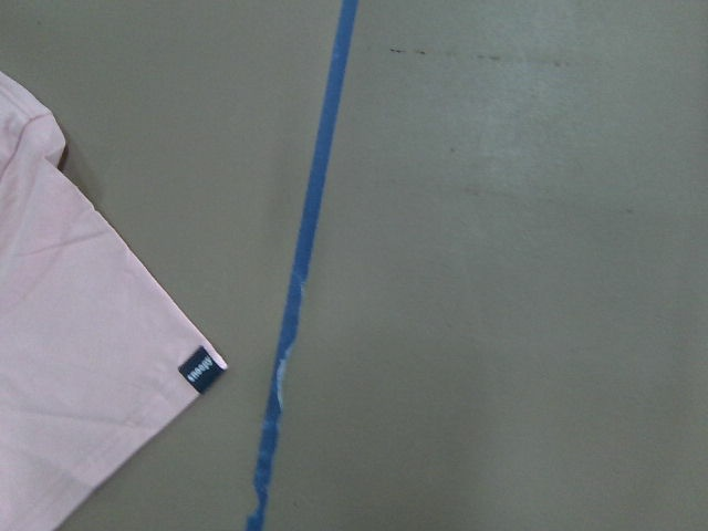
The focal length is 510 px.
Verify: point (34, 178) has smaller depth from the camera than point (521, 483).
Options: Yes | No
No
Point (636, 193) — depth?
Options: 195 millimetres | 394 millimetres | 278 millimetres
278 millimetres
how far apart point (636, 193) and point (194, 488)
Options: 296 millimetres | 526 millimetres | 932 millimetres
296 millimetres
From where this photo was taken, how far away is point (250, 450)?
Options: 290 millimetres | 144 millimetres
290 millimetres
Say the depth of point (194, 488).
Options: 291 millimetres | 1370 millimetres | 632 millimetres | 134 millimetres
291 millimetres
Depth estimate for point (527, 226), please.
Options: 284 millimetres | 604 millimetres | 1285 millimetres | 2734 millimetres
284 millimetres
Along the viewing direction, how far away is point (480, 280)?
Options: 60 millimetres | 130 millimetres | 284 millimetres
284 millimetres
